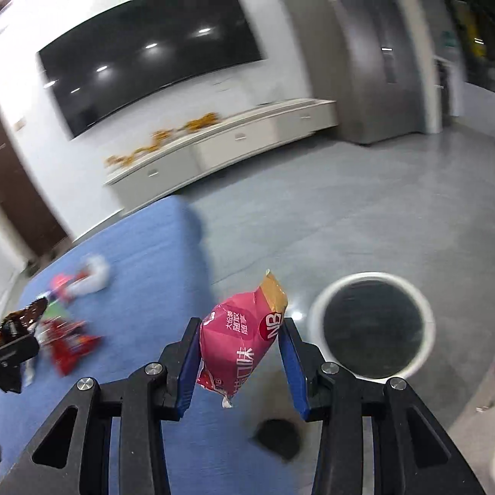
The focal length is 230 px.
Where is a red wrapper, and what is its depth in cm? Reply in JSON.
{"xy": [239, 330], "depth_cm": 9.2}
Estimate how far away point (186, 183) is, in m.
1.519
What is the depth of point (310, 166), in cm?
145.7
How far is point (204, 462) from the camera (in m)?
0.135
